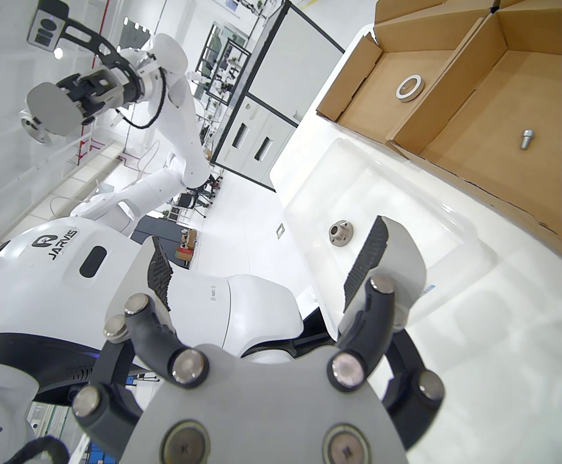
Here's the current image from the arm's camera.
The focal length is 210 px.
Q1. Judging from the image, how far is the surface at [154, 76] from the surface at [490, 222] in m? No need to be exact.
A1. Roughly 0.53 meters.

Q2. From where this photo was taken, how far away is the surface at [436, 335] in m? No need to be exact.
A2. Roughly 0.24 meters.

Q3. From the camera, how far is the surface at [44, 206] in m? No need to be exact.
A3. Roughly 4.64 meters.

